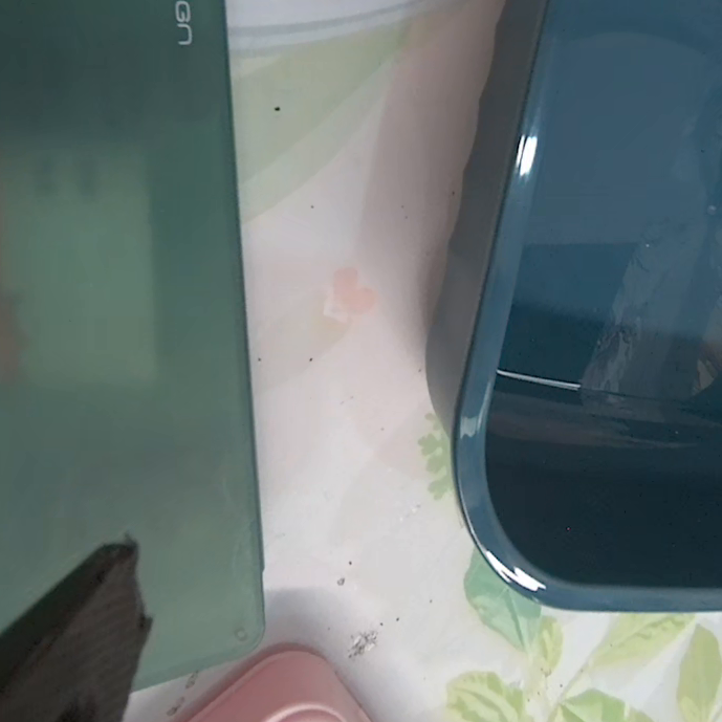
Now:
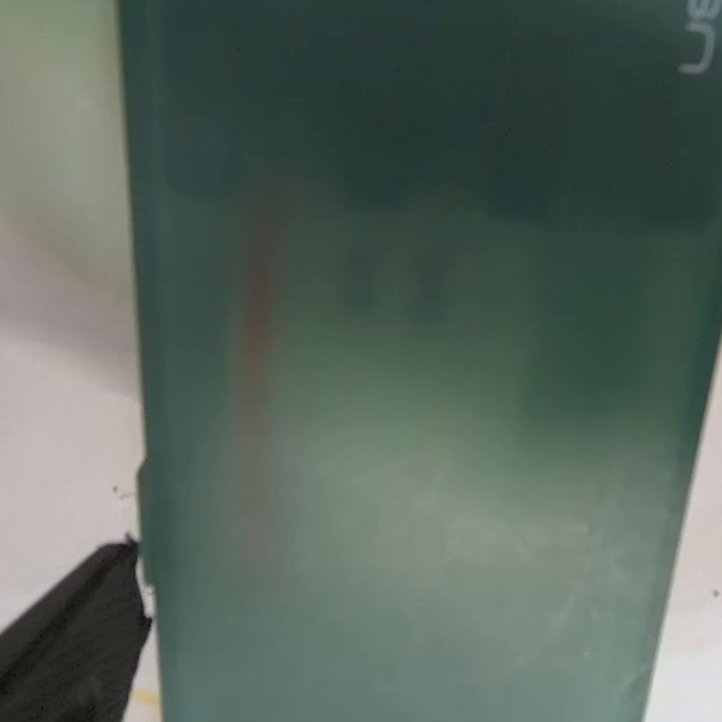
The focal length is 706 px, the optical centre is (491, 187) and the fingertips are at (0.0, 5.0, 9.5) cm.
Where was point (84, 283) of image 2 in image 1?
out of view
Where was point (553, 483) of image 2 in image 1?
[168, 276]
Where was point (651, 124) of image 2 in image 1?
[177, 69]
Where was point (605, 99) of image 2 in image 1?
[153, 61]
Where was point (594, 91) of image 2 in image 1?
[147, 58]
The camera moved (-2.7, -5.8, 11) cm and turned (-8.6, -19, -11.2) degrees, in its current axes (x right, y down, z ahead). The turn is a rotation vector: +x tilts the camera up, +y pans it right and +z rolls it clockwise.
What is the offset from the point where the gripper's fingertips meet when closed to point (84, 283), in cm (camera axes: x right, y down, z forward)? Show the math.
In image 1: out of view, so can't triangulate
Estimated depth: about 10.6 cm
Right of the camera = (x - centre x) * depth / focal length = (84 - 491) * 10.6 / 706 = -6.1 cm
Down from the camera = (y - centre y) * depth / focal length = (283 - 187) * 10.6 / 706 = 1.4 cm
From the fingertips = (right, down, depth) - fingertips = (-6.1, 1.4, 10.6) - (0.0, 5.0, 9.5) = (-6.1, -3.6, 1.1) cm
Would closing now pinch that exact spot? no
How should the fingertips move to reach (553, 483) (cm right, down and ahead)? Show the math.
In image 1: (168, 276)
Lens distortion: small
Without the rotation = (168, 276) rotated by (8.6, 19, 11.2) degrees = (421, 129)
Parallax in y = 129 - 483 = -354 px
Pixels from centre = 129 - 187 = -58 px
Depth = (focal length * move down - pixels from centre * move ahead) / parallax = (706 * (-5.8) - (-58) * 11) / (-354) = (-4094.8 - (-638)) / (-354) = -3456.8 / (-354) = 9.8 cm
Right of the camera: about 0.9 cm
Down from the camera: about 3.8 cm
From the fingertips = (right, down, depth) - fingertips = (0.9, 3.8, 9.8) - (0.0, 5.0, 9.5) = (0.9, -1.2, 0.3) cm
Would closing now pinch that exact spot? maybe
